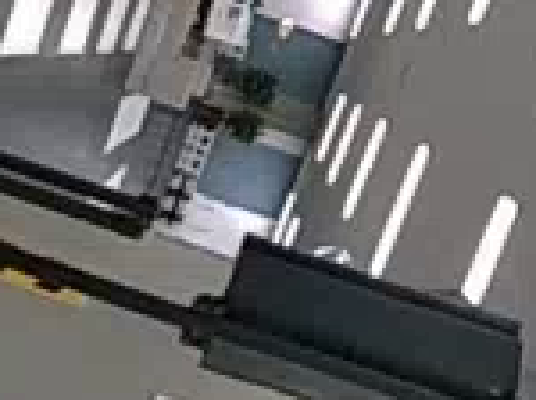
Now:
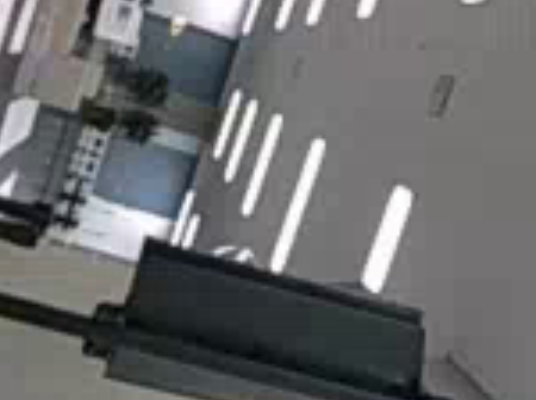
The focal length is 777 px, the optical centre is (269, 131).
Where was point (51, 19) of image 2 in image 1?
[164, 19]
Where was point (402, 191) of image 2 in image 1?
[506, 201]
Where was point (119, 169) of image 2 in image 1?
[224, 167]
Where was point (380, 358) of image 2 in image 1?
[475, 368]
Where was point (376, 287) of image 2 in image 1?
[476, 297]
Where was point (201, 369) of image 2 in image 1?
[294, 365]
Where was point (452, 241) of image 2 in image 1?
out of view
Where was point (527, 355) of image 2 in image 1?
out of view
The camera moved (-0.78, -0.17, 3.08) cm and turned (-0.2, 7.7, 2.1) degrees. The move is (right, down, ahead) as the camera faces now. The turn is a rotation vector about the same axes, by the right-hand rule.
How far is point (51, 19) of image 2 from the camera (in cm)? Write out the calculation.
Match in image 1: (164, 19)
Lens distortion: small
With the camera's turn undone = (164, 19) rotated by (0.2, -7.7, -2.1) degrees = (51, 19)
Disparity in x = 51 − 51 = 0 px, too small to triangulate
Depth ≈ 651.5 cm
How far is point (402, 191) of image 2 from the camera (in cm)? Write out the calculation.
Match in image 1: (506, 201)
Lens distortion: small
With the camera's turn undone = (506, 201) rotated by (0.2, -7.7, -2.1) degrees = (398, 190)
Disparity in x = 398 − 402 = -4 px, too small to triangulate
Depth ≈ 448.6 cm
